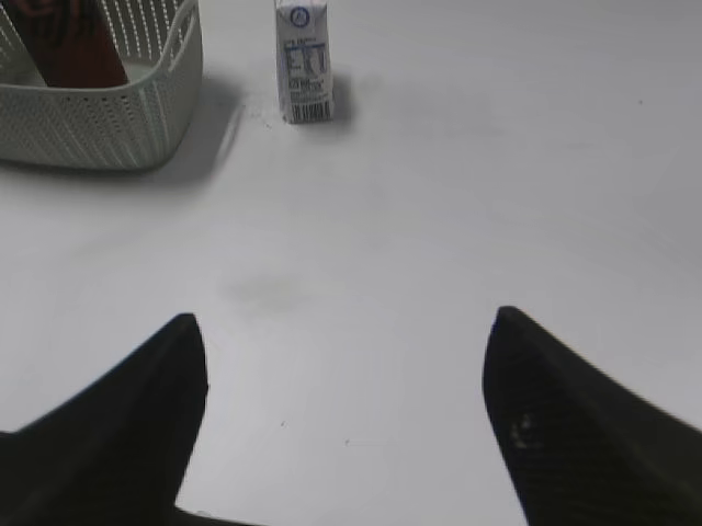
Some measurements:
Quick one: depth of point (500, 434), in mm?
Maybe 114 millimetres.
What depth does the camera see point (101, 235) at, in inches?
Somewhere near 15.5 inches.
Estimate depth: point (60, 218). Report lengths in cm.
40.3 centimetres, roughly.
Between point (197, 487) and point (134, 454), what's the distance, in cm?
I get 24.6 centimetres.
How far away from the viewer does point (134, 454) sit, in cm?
Point (134, 454) sits about 8.3 centimetres away.
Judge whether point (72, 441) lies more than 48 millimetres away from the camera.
Yes
